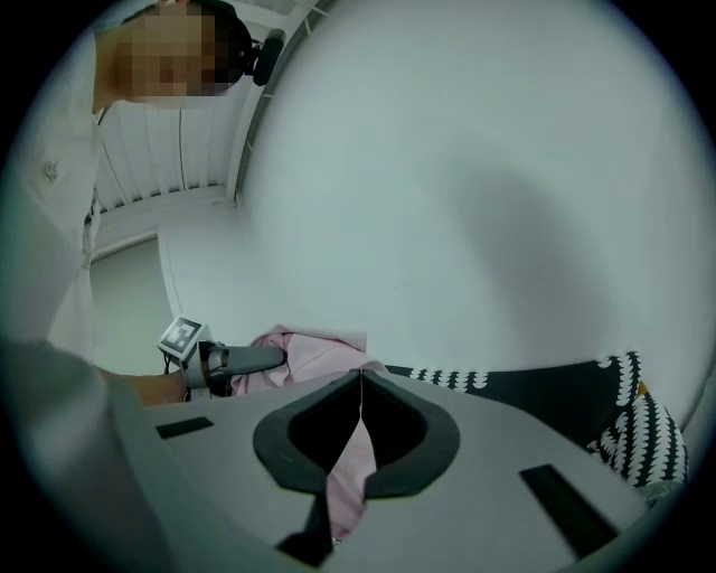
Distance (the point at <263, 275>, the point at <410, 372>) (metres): 1.701
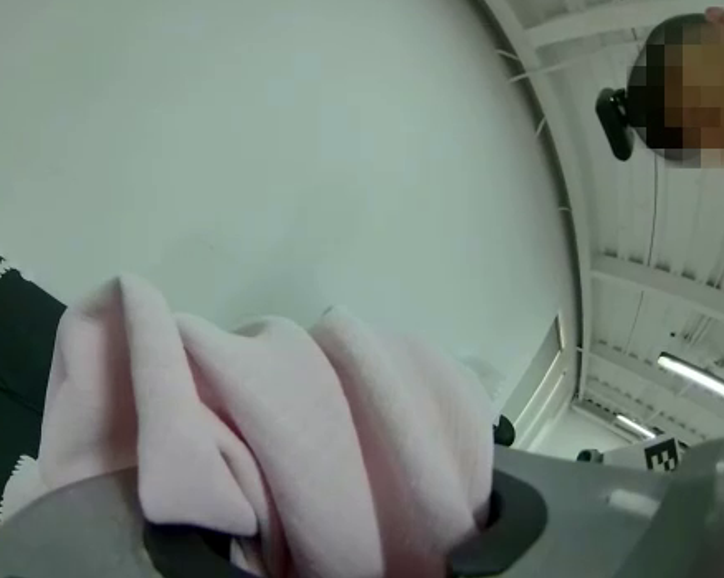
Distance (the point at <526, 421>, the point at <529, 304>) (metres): 3.055
